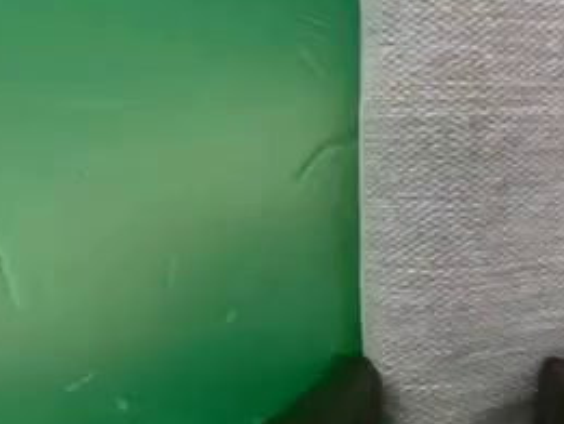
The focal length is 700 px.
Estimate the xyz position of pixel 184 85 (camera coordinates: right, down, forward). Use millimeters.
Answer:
(-13, -17, 102)

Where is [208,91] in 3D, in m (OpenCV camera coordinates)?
(-0.010, -0.017, 0.102)

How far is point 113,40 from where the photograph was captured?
10.2cm

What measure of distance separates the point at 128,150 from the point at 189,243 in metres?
0.015

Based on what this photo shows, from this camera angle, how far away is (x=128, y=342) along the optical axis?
0.099 m

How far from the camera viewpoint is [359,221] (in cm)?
10.0

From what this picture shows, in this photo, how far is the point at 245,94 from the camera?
0.102m

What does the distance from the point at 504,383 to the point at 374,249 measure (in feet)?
0.091

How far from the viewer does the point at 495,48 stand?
0.323 ft

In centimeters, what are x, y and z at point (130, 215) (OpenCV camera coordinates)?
(-2.0, 0.1, 10.0)

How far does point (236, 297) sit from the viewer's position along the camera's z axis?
10.0 cm

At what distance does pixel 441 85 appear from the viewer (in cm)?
9.8

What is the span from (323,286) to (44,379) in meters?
0.040

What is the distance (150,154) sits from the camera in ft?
0.330

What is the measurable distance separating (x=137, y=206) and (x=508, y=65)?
0.056 meters

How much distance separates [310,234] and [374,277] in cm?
1.1

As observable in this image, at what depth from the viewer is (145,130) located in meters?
0.101
